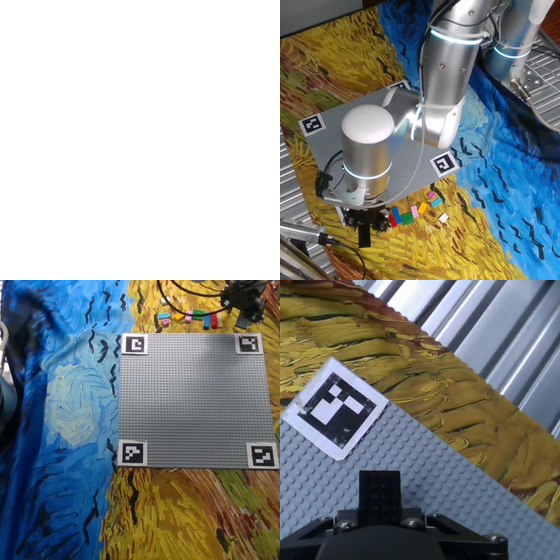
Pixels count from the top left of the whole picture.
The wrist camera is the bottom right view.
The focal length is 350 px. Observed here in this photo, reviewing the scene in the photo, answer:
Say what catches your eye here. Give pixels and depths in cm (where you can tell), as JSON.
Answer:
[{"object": "black-and-white marker", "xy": [335, 407], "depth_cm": 30.3}, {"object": "flat black Lego block", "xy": [380, 495]}, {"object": "ribbed metal table", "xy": [539, 350], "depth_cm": 35.4}]

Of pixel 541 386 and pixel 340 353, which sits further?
pixel 541 386

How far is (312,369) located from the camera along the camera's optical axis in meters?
0.307

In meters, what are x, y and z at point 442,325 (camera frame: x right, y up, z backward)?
(0.022, 0.090, -0.339)

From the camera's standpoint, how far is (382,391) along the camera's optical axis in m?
0.316

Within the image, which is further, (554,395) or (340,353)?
(554,395)

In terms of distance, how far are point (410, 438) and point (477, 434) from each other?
6.2 centimetres

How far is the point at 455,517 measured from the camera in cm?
30.8

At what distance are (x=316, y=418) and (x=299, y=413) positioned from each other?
15 millimetres

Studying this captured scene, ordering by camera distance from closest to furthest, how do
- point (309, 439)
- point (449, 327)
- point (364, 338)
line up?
point (309, 439) → point (364, 338) → point (449, 327)

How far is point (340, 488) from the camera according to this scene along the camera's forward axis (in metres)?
0.293

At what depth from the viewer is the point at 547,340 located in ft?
1.173

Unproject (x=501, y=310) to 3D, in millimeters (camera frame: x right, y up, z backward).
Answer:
(80, 107, -354)

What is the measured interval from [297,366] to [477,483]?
191 mm

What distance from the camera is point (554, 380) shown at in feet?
1.153

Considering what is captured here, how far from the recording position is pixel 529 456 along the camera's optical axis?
332 mm

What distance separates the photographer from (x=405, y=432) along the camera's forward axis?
31.2 centimetres

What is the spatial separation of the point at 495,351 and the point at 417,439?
11.6 centimetres
